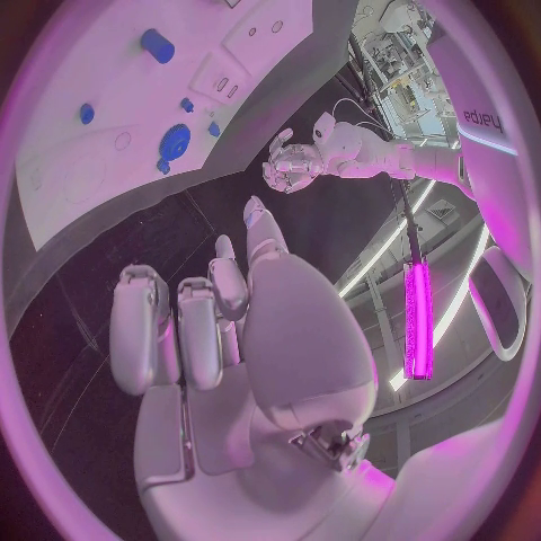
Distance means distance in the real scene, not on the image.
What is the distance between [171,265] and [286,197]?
77.5 cm

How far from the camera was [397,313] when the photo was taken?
204.6 cm

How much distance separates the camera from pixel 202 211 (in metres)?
0.90

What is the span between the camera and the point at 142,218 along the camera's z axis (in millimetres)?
615

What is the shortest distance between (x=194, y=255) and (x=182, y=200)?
0.29 m

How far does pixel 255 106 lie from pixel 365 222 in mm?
1235

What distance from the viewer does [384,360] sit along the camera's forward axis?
1.89 metres

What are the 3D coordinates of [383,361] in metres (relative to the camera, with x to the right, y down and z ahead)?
(1.960, 1.218, 1.899)

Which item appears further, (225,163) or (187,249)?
(187,249)

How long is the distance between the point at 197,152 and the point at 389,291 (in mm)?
3347

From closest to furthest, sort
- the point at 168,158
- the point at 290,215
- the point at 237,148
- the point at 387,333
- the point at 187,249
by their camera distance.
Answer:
the point at 168,158, the point at 237,148, the point at 187,249, the point at 290,215, the point at 387,333

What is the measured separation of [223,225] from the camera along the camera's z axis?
37.59 inches

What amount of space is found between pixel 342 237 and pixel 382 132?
745 millimetres

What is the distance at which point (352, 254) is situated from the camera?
1233mm

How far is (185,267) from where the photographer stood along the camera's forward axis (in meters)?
0.77

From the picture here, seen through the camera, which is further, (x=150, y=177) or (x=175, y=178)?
(x=175, y=178)

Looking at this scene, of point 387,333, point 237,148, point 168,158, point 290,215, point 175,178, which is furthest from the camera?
point 387,333

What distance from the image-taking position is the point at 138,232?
0.59m

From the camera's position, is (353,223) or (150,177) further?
(353,223)

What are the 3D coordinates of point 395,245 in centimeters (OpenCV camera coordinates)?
(265.8, -40.7, 244.2)

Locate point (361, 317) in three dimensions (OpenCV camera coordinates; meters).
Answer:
(1.858, 0.740, 2.562)

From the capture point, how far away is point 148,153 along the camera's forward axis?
17.5 centimetres

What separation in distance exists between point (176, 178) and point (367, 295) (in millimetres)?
3244
